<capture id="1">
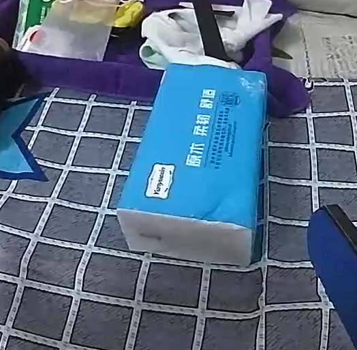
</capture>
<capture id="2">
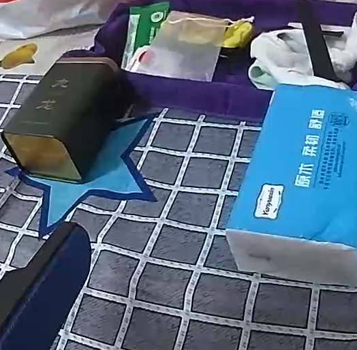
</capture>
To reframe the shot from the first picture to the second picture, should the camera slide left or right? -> left
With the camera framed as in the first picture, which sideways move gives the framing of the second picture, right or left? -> left
